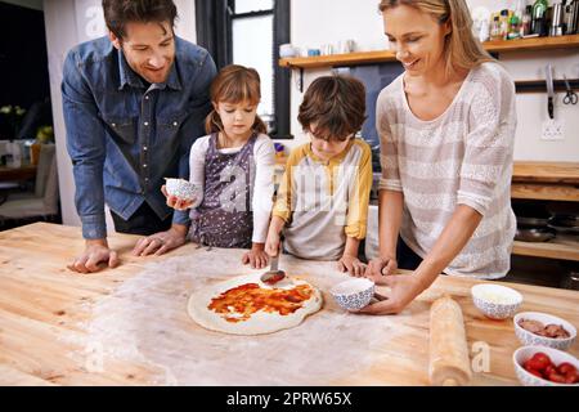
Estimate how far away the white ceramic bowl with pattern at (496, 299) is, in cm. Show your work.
Endpoints: (470, 289), (522, 302)
Physical size ~ 12.0 cm
Size in pixels = sqrt((522 - 470)**2 + (302 - 289)**2) = 54 px
Focal length ~ 420 px
Distance = focal length * physical size / size in pixels = 420 * 12.0 / 54 = 93.3 cm
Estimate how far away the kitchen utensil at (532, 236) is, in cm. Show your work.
Endpoints: (515, 235), (554, 235)
Physical size ~ 22.6 cm
Size in pixels = 554 - 515 = 39 px
Distance = focal length * physical size / size in pixels = 420 * 22.6 / 39 = 243.4 cm
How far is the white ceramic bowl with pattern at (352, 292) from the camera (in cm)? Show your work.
Endpoints: (330, 292), (375, 292)
Physical size ~ 10.0 cm
Size in pixels = 375 - 330 = 45 px
Distance = focal length * physical size / size in pixels = 420 * 10.0 / 45 = 93.3 cm
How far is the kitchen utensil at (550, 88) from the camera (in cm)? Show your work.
Endpoints: (549, 63), (551, 119)
Physical size ~ 33.9 cm
Size in pixels = sqrt((551 - 549)**2 + (119 - 63)**2) = 56 px
Distance = focal length * physical size / size in pixels = 420 * 33.9 / 56 = 254.2 cm
